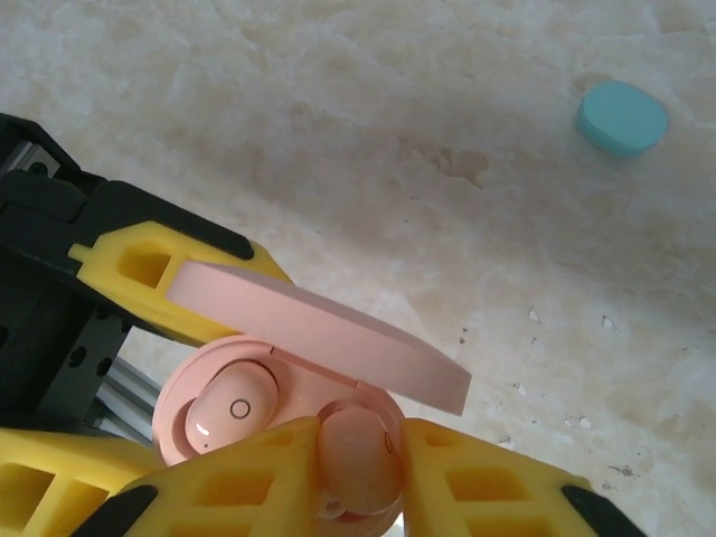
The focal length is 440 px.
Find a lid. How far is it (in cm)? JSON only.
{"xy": [317, 329], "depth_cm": 6.7}
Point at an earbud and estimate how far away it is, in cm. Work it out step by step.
Position in the image: (237, 403)
Edges: (193, 448), (269, 372)
Size in the image = √((269 − 193)² + (448 − 372)²) = 107 px
Actual size ≈ 2.2 cm
Distance from the camera = focal length × actual size / size in the image = 440 × 2.2 / 107 = 9.0 cm
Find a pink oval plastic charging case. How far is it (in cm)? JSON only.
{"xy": [327, 352], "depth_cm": 6.6}
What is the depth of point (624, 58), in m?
0.341
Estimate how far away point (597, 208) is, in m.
0.328
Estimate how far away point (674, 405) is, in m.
0.301
